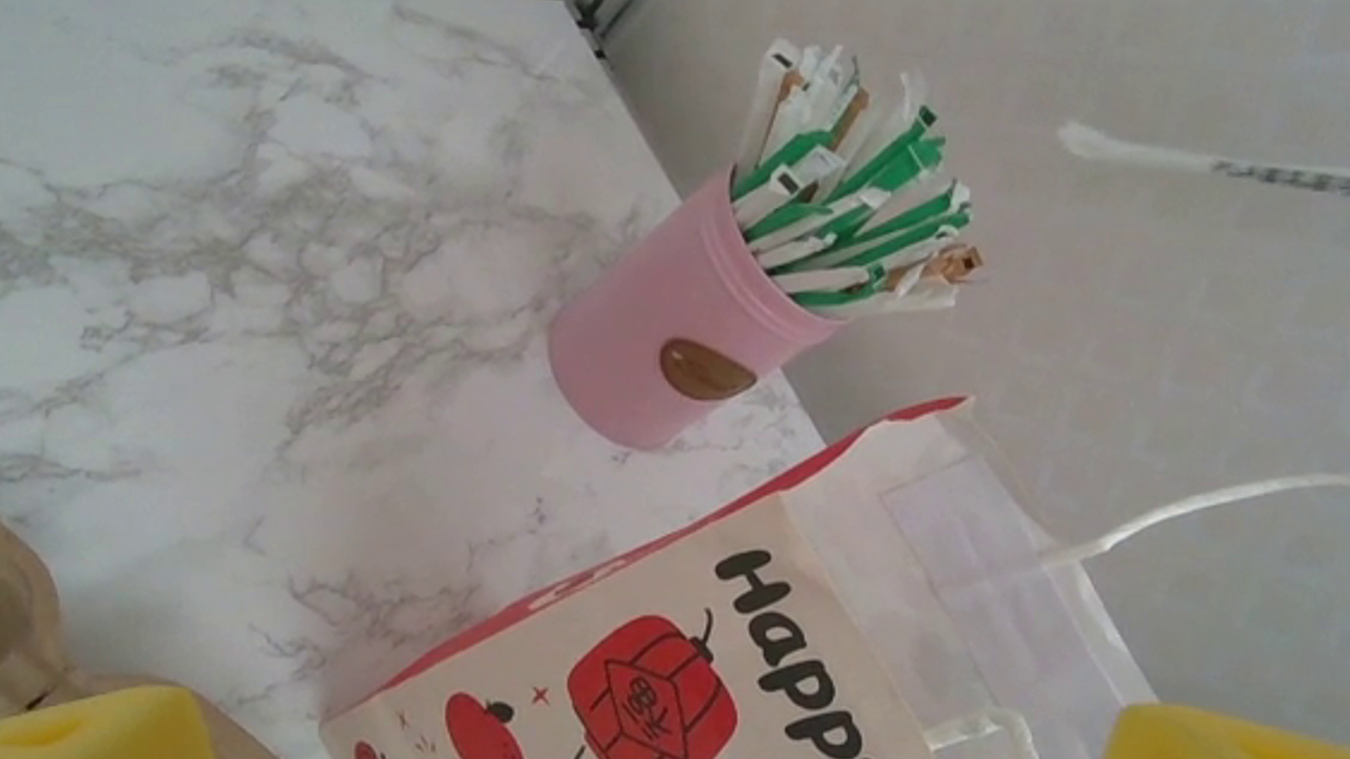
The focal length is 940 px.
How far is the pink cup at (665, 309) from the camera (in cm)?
51.0
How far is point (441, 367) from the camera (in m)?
0.502
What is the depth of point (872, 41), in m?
0.665
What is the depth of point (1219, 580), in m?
0.627
